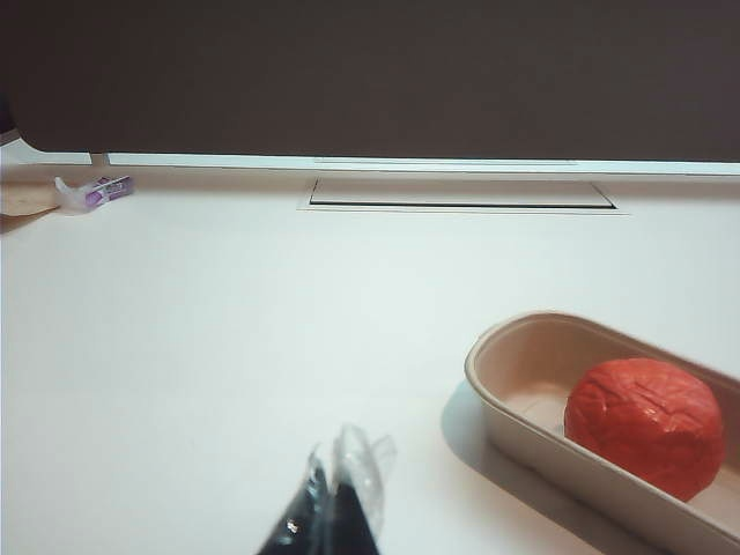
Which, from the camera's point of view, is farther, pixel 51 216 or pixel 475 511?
pixel 51 216

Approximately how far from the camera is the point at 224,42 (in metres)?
0.658

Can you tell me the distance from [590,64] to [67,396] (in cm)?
66.3

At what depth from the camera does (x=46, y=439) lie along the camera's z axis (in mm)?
310

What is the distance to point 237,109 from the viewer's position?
2.309ft

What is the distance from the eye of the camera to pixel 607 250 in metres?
0.541

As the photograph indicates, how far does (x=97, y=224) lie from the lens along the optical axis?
1.895ft

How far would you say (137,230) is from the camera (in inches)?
22.32

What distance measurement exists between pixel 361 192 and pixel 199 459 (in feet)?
1.454

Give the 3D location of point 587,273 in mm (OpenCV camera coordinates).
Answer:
(197, -5, 497)

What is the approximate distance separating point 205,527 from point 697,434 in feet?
0.775

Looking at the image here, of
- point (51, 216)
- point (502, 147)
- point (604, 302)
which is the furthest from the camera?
point (502, 147)

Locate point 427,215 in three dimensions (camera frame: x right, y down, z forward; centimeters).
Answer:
(5.6, -7.5, 61.6)

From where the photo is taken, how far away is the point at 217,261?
50.7 centimetres

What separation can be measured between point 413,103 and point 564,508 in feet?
1.805

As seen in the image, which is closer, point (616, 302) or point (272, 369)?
point (272, 369)

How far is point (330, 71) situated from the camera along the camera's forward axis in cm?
67.3
